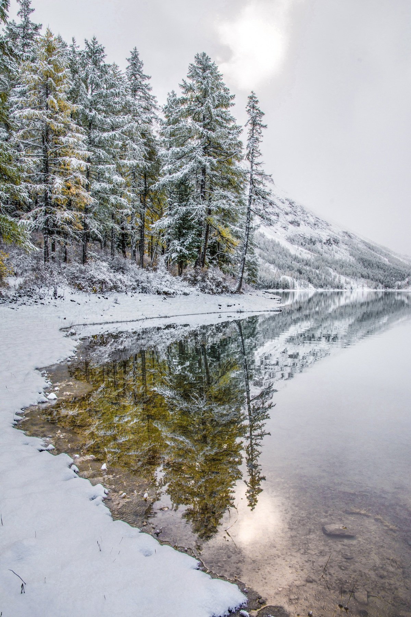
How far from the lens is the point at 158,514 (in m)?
3.58

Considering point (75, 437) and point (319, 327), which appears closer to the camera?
point (75, 437)

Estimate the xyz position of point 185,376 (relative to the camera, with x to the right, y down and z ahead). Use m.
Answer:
(-0.61, 2.02, 9.05)

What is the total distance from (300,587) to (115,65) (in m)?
31.0

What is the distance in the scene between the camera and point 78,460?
459 centimetres

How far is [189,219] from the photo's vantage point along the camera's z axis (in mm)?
27016

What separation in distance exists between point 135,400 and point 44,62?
21.4 m

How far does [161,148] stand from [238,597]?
110 ft

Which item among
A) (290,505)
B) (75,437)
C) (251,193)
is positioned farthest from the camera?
(251,193)

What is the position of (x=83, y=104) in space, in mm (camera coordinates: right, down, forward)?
(-8944, -14873, 22219)

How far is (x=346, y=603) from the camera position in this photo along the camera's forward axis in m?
2.60

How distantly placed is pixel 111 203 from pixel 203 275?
950 centimetres

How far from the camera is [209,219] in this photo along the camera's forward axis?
2525cm

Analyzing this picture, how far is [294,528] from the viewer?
346cm

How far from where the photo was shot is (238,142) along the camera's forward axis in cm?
2525

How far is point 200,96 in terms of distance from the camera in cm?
2442

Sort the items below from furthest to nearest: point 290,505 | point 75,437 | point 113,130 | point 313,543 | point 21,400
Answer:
point 113,130
point 21,400
point 75,437
point 290,505
point 313,543

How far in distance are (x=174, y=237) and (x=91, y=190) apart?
7796 mm

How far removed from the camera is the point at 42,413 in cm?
609

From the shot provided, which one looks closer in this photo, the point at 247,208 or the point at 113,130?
the point at 113,130

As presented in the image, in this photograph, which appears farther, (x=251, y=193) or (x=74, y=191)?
(x=251, y=193)

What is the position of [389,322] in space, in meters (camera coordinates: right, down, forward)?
(15.49, 1.17, 25.59)

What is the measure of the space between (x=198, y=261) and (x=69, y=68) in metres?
16.3
